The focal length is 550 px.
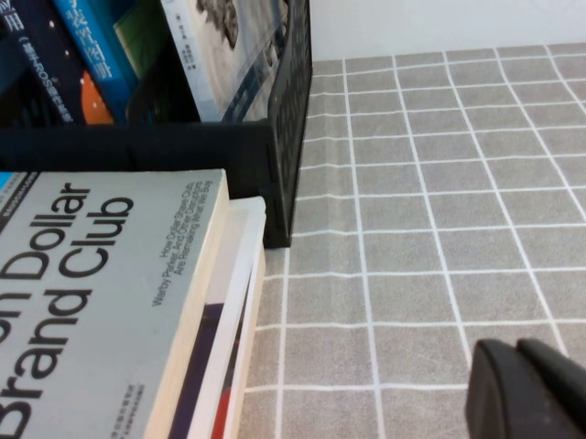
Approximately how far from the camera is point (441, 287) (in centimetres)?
33.3

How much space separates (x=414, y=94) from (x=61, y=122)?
30.6 cm

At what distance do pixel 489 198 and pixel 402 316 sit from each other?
13.1 centimetres

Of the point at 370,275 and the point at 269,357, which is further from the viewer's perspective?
the point at 370,275

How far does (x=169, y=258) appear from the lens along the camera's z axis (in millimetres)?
265

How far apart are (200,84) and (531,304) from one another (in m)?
0.243

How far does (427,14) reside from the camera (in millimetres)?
540

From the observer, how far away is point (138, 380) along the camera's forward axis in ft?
0.706

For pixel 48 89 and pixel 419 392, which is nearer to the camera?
pixel 419 392

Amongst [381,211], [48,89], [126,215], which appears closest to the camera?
[126,215]

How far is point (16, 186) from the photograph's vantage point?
31.8 centimetres

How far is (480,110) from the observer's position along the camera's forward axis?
1.585ft

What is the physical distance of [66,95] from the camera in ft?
1.126

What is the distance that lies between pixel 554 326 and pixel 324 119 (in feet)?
0.862

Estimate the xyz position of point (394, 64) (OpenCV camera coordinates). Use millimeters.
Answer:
(103, -168, 555)

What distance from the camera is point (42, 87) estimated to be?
340 millimetres

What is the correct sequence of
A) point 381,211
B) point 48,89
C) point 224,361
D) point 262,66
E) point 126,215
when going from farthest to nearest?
point 262,66, point 381,211, point 48,89, point 126,215, point 224,361

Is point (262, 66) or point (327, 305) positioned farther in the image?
point (262, 66)

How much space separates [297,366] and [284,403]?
23mm

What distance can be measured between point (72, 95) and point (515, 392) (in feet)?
1.073

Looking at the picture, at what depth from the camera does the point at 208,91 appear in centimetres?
36.6

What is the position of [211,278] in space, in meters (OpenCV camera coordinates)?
(-0.040, 0.024, 0.285)

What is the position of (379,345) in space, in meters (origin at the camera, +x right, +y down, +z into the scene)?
(0.049, 0.061, 0.303)
